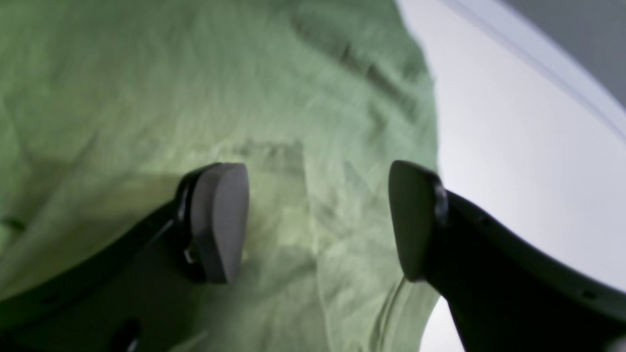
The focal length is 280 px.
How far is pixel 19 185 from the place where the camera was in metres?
0.12

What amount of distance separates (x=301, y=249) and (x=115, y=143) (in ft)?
0.36

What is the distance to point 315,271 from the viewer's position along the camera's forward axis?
161 mm

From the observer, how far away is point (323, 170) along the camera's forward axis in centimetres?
18.0

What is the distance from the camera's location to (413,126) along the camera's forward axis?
0.708 ft

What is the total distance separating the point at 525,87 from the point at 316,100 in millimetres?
242

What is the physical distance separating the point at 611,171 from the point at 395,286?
1.109 feet

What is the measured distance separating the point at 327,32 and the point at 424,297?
198 mm

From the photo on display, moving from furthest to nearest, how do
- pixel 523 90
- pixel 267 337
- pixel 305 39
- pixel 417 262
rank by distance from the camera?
1. pixel 523 90
2. pixel 305 39
3. pixel 267 337
4. pixel 417 262

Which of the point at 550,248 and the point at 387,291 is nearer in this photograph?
the point at 387,291

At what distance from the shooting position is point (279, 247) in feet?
0.51

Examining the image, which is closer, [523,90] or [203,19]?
[203,19]

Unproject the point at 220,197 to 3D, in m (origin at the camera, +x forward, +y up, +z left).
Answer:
(0.083, -0.006, 0.027)

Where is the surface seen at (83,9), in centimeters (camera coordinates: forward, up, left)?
(15.2, 9.0, 12.4)

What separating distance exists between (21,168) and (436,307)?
24.1cm

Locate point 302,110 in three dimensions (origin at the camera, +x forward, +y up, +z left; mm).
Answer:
(186, 43, 7)

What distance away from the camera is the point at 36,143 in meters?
0.13

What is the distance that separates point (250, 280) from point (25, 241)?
0.10m

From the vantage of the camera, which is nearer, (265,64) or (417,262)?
(417,262)

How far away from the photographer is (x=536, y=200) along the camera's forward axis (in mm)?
255

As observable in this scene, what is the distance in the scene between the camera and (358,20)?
0.22 metres

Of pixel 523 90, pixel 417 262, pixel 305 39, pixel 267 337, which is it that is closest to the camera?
pixel 417 262

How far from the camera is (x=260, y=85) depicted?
0.18m
